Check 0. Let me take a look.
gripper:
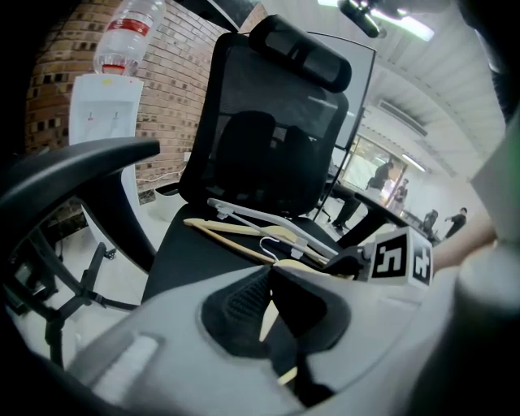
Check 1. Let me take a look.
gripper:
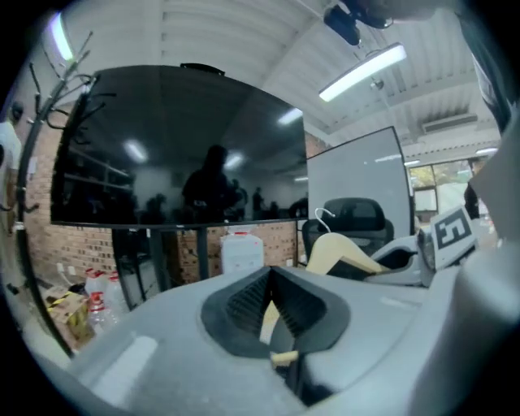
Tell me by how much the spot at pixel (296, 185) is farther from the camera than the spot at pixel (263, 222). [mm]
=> 90
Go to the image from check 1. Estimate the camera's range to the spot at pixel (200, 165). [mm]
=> 396
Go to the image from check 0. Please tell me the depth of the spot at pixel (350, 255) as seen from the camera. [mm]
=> 194
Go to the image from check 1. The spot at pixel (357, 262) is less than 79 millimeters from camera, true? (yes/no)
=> no
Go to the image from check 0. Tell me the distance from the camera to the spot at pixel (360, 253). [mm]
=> 178
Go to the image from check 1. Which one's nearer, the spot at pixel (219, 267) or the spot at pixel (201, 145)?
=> spot at pixel (201, 145)
